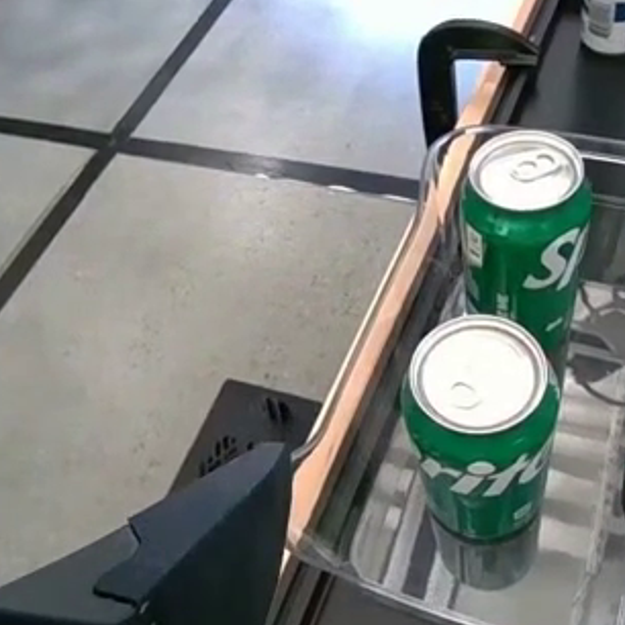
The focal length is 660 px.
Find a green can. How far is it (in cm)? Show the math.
Position in the image: (478, 387)
Endpoints: (416, 445), (558, 406)
Span in pixels = sqrt((558 - 416)**2 + (445 - 406)**2) = 147 px
Real span ~ 5.8 cm
Depth = focal length * real span / span in pixels = 660 * 5.8 / 147 = 26.0 cm
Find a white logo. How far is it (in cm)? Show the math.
Position in the image: (560, 264)
Endpoints: (543, 287), (580, 228)
Span in pixels = sqrt((580 - 543)**2 + (287 - 228)**2) = 70 px
Real span ~ 3.4 cm
Depth = focal length * real span / span in pixels = 660 * 3.4 / 70 = 32.1 cm
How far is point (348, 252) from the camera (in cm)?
156.5
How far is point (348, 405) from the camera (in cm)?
38.7
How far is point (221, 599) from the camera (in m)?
0.076
